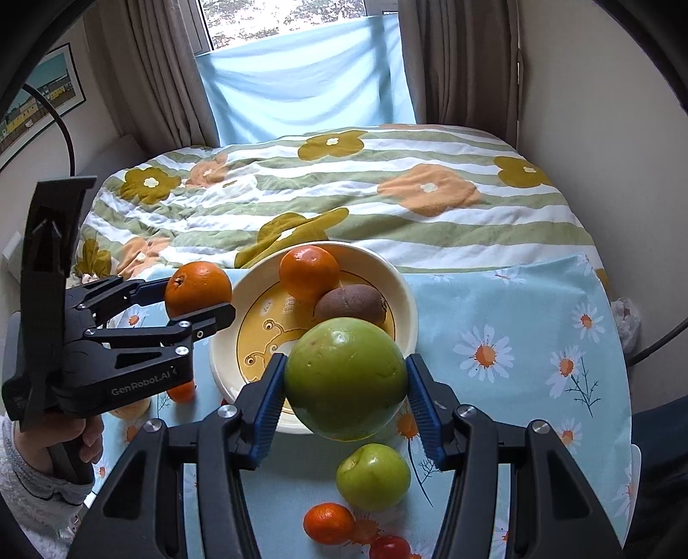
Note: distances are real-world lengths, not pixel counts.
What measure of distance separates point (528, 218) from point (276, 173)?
2.671 feet

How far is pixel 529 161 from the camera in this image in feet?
2.98

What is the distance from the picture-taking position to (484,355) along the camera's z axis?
222mm

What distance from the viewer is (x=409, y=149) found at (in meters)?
0.82

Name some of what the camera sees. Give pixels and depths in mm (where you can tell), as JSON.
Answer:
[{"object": "mandarin", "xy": [328, 522]}, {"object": "flowered striped quilt", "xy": [344, 193], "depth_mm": 719}, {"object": "red tomato", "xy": [389, 548]}, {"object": "large green apple", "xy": [346, 379], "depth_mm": 90}, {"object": "blue daisy cloth", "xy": [516, 344], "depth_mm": 221}, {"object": "small green apple", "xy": [373, 477], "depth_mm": 140}]

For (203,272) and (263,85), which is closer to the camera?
(203,272)

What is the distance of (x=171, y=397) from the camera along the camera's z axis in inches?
8.59

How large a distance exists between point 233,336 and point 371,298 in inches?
5.94

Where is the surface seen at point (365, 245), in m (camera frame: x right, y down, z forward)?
(0.045, -0.106, 0.577)

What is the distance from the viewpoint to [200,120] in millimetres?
1102

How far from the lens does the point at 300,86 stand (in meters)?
1.07

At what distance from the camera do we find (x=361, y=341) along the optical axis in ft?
0.32

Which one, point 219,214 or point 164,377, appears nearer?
point 164,377

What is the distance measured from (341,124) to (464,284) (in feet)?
4.40

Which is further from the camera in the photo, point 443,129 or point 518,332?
point 443,129

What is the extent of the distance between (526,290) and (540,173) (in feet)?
2.39

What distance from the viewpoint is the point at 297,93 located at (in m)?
1.10

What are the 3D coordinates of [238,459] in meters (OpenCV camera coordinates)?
(-0.032, 0.049, 0.063)
